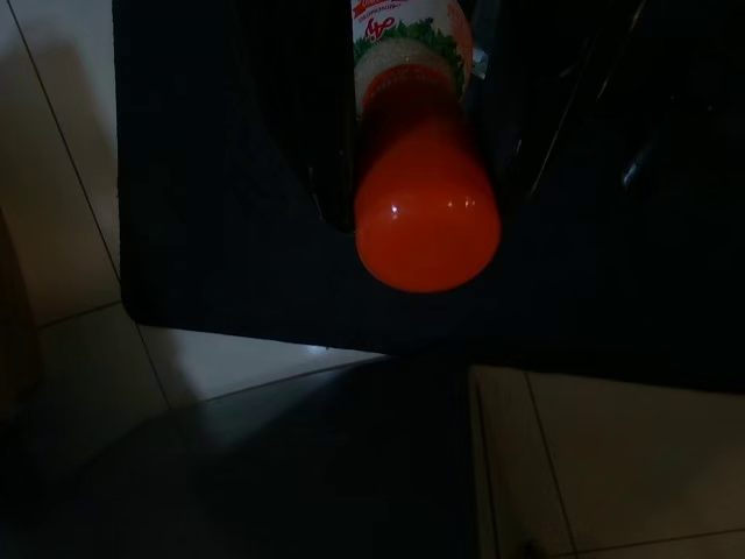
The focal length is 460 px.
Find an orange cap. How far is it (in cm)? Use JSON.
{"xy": [425, 206], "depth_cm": 6.9}
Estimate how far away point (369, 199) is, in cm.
7.4
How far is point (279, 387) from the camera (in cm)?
72.0
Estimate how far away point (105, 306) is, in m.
0.778
